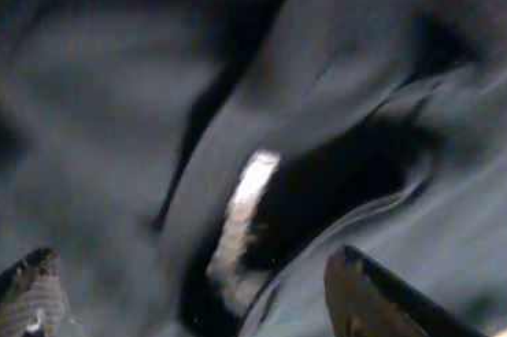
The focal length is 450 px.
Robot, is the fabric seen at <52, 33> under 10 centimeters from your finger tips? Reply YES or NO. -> YES.
